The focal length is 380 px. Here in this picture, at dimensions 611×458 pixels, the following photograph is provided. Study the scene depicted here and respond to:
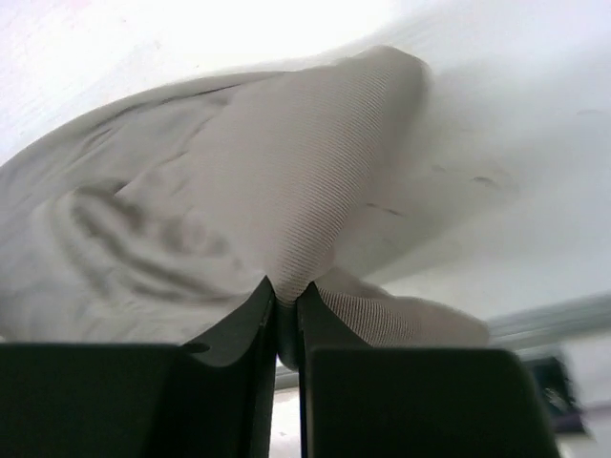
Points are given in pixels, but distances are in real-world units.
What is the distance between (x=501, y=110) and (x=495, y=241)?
0.324ft

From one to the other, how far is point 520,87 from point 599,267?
0.500ft

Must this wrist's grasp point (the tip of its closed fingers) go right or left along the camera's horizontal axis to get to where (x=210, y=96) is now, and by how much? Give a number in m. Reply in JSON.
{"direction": "left", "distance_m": 0.066}

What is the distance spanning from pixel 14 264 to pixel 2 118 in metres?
0.172

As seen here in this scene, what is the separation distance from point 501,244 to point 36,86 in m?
0.390

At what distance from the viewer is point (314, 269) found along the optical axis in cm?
12.8

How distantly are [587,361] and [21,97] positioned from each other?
1.719 ft

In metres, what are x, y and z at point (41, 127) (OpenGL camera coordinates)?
(-0.225, 0.093, -0.314)

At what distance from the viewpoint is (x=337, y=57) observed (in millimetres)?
245

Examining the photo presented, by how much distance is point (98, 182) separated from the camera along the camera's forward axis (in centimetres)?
35.0

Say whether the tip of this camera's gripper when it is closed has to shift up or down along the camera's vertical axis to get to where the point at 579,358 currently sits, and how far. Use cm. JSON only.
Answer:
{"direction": "down", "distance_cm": 8.7}

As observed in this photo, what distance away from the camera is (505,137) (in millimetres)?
248

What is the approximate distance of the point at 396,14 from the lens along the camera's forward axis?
0.744ft

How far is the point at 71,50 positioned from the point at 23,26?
0.127 feet

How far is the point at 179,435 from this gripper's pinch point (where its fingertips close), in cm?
11.0

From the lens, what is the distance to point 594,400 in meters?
0.326

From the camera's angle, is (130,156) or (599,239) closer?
(599,239)

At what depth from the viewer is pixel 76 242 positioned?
0.375m

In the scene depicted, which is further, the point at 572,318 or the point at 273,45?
the point at 572,318

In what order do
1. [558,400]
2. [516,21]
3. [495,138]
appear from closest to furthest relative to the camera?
[516,21] → [495,138] → [558,400]

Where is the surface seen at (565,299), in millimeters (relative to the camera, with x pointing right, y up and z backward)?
(211, -51, -295)

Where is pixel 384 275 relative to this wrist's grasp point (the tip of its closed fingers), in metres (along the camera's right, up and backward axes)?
(0.075, -0.017, -0.170)

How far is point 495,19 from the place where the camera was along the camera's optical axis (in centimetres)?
21.8

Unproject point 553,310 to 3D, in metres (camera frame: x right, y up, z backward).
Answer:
(0.206, -0.062, -0.303)

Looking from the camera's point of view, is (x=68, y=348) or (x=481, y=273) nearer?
(x=68, y=348)

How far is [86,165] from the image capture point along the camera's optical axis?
342 mm

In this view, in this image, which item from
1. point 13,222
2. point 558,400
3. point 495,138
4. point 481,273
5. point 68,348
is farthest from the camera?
point 13,222
